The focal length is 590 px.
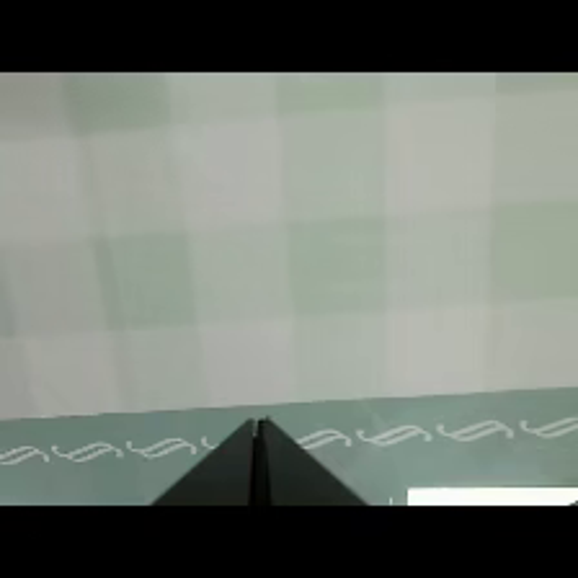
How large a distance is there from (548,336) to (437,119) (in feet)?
0.351

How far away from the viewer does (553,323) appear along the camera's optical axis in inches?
10.18

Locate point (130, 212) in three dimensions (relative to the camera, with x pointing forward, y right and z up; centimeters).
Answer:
(25.0, -5.1, 4.6)

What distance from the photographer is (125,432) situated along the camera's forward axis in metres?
0.285

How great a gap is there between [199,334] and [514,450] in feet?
0.518

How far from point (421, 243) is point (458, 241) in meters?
0.015

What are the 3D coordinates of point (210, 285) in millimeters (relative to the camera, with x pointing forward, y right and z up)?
(259, -18, 16)

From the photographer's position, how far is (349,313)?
0.857 ft

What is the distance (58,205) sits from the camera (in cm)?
25.0

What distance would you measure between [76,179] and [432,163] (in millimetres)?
146

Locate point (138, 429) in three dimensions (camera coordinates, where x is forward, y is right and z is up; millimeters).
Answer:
(282, -54, -52)

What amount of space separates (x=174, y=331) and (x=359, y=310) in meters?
0.083

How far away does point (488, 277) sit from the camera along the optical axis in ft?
0.833

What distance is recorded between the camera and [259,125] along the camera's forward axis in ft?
0.775

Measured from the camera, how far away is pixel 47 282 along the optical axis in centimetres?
26.0

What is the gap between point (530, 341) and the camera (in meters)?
0.262

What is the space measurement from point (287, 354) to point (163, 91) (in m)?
0.123

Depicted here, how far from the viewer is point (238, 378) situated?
0.891ft
